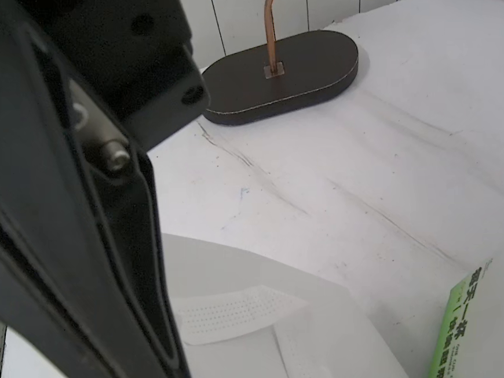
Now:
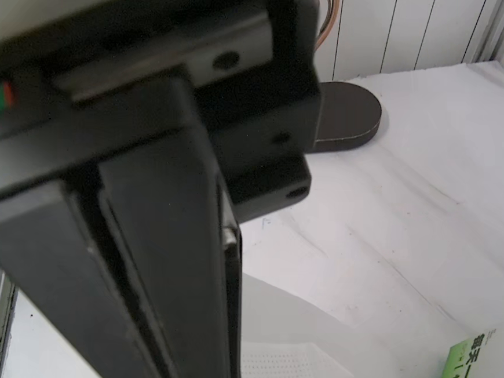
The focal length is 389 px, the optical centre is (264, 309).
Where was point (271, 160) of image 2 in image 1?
moved
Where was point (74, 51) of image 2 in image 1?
moved
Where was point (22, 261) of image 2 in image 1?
moved
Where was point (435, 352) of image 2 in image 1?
[435, 299]
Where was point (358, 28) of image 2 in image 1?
out of view
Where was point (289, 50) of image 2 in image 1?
moved
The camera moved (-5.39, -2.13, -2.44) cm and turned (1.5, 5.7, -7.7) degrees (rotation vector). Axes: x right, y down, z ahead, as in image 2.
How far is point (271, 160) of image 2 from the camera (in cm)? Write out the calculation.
Match in image 1: it moved, so can't triangulate
Estimated depth ≈ 11.3 cm
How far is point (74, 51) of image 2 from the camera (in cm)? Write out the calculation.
Match in image 1: it moved, so can't triangulate
Estimated depth ≈ 7.6 cm
